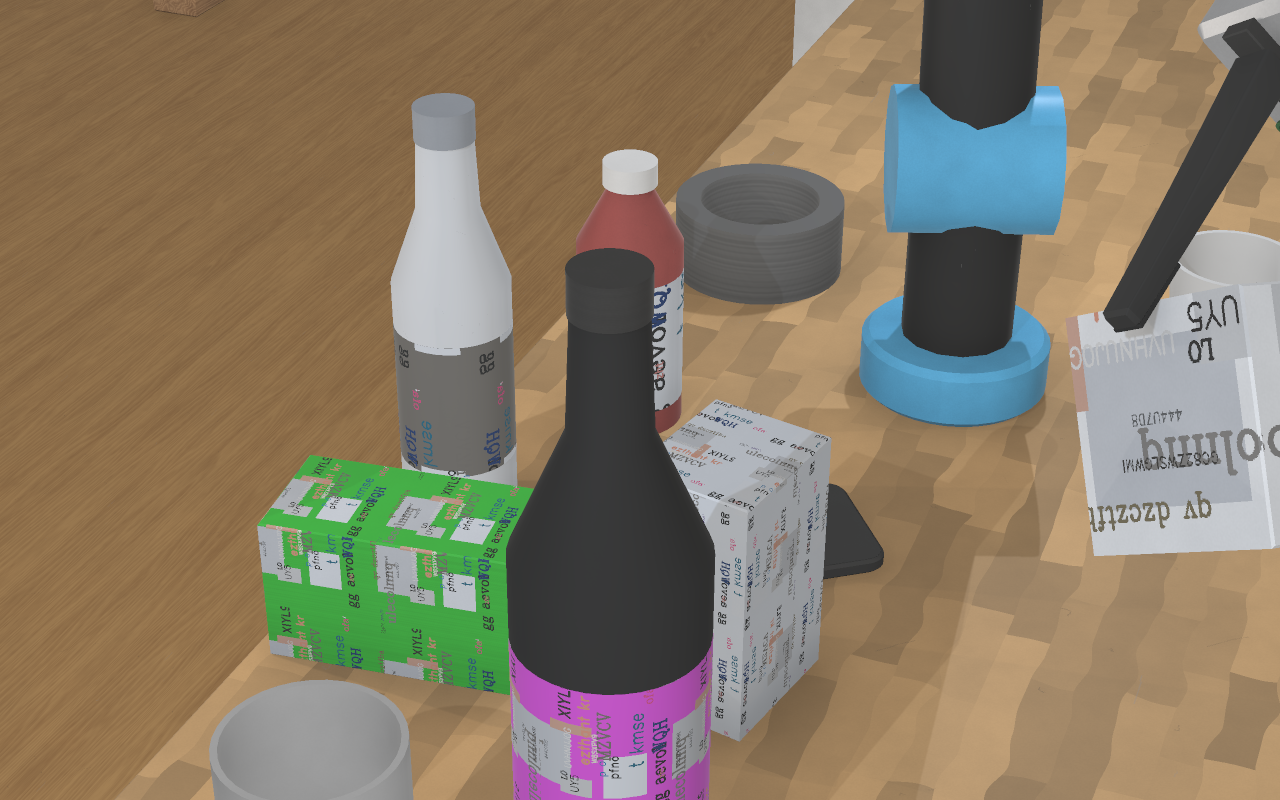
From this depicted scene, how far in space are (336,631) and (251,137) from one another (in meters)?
2.569

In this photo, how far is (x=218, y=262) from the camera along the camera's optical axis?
3.079 meters

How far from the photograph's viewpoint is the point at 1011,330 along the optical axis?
47.97 inches

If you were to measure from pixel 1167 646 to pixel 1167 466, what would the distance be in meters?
0.420

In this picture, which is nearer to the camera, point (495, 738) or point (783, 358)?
point (495, 738)

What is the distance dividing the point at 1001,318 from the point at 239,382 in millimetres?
1743

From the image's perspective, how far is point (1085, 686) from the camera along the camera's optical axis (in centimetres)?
100.2

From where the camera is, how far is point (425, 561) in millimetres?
966

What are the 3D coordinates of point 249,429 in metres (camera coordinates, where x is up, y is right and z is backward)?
(-0.037, -0.493, -2.681)

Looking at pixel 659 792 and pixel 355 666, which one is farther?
pixel 355 666

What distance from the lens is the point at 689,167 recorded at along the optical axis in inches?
132.77

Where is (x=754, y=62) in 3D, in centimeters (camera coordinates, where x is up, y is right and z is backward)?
(59.7, 20.3, -375.8)

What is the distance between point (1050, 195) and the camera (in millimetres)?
1139

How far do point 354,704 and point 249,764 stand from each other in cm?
4.9

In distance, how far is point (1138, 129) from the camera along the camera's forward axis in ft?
5.146

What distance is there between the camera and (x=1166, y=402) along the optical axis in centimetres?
63.2
